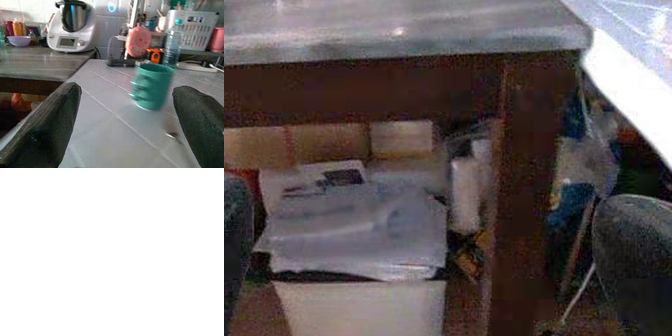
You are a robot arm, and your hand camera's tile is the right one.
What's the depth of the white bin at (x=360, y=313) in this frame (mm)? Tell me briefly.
In camera coordinates, the white bin at (x=360, y=313) has a depth of 938 mm.
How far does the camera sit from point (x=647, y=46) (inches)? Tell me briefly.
From where the picture was taken, point (x=647, y=46) is about 16.7 in away.
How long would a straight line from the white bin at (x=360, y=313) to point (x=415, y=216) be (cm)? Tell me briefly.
The distance from the white bin at (x=360, y=313) to point (x=415, y=216) is 20.1 cm.
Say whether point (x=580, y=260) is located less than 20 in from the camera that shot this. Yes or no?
No.
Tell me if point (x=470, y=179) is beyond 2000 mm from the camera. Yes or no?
No.
